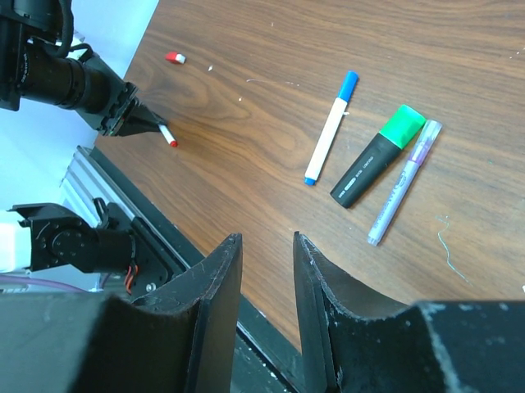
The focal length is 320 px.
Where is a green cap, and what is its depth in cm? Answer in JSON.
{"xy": [405, 123], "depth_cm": 28.0}
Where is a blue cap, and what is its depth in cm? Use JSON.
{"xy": [350, 81], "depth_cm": 32.6}
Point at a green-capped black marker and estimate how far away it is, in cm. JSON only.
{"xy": [387, 145], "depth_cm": 28.6}
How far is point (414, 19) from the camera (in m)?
0.308
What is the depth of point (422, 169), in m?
0.281
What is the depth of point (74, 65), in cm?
35.9
